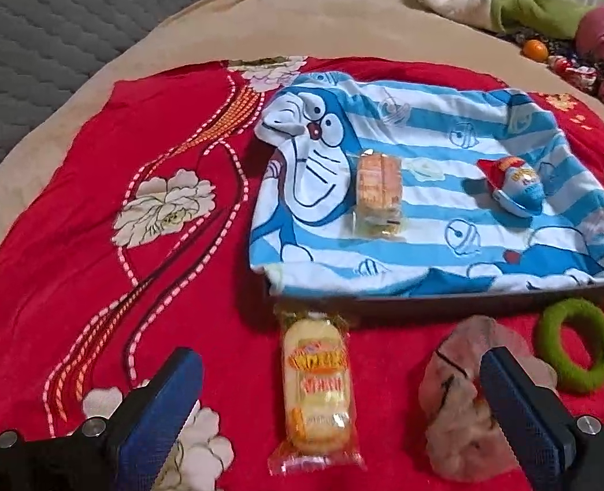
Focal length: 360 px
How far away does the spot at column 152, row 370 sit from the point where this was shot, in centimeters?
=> 20.9 centimeters
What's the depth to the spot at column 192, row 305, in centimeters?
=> 24.5 centimeters
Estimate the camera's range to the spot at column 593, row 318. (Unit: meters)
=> 0.204 meters
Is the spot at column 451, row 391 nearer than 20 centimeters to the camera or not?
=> yes
